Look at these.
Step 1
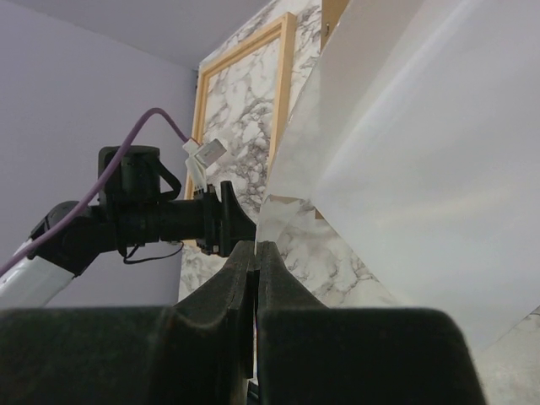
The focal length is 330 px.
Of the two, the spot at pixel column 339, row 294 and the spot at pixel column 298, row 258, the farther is the spot at pixel column 298, row 258.
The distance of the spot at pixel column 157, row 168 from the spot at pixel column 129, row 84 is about 532 mm.
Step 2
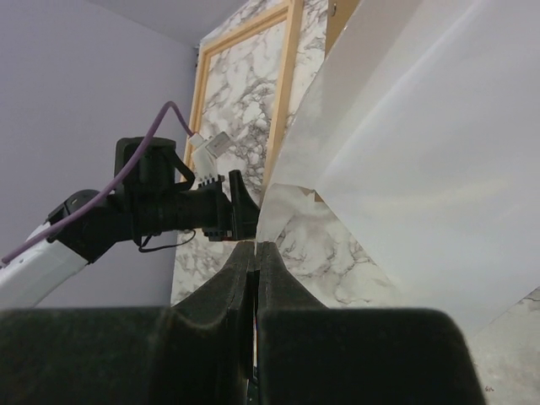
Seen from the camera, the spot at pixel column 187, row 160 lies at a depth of 822 mm.
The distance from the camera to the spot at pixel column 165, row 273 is 868 mm.
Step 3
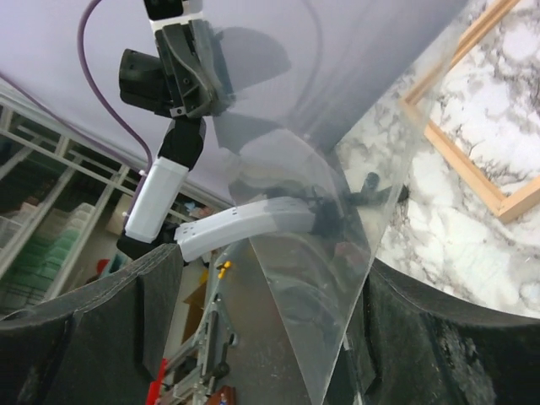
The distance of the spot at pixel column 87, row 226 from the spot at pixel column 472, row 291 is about 2542 mm.
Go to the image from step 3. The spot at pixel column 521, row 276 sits 346 mm from the camera.
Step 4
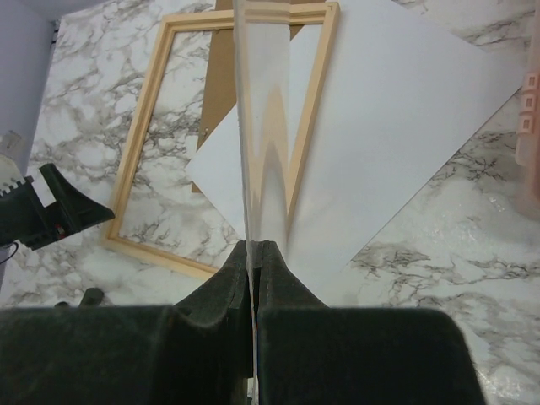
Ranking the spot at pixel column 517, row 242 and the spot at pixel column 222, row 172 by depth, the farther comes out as the spot at pixel column 222, row 172.
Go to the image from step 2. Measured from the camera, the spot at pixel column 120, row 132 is 796 mm away.
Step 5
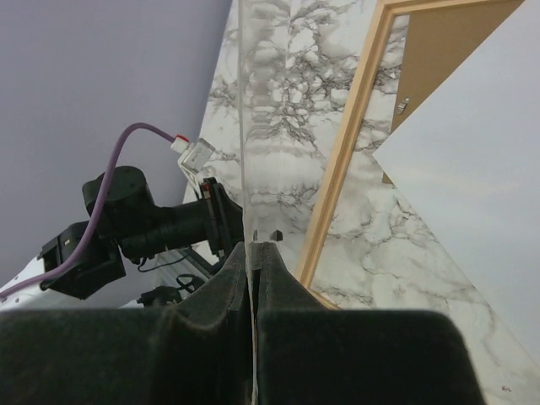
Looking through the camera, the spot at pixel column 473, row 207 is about 345 mm away.
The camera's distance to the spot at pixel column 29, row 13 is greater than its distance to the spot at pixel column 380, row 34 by 135 mm.
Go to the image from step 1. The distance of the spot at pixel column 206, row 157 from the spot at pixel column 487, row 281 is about 351 mm.
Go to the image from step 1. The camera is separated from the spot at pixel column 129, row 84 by 828 mm.
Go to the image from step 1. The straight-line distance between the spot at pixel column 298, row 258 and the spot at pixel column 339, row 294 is 92 mm.
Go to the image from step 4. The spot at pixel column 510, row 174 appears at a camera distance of 376 mm.
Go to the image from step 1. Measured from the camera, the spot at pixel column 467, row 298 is 321 mm away.
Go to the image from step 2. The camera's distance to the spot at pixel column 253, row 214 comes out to 485 mm.
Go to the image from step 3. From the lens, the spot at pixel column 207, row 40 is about 364 mm away.
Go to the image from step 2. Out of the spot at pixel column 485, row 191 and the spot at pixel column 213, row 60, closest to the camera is the spot at pixel column 485, row 191.
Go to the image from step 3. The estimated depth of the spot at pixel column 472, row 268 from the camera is 393 mm.
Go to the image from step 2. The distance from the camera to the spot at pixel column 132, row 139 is 405 mm.
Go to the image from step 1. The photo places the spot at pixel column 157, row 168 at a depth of 414 mm.
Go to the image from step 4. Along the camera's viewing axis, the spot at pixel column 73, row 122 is 692 mm out.
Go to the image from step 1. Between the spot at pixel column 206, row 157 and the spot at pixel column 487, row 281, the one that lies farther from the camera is the spot at pixel column 206, row 157.
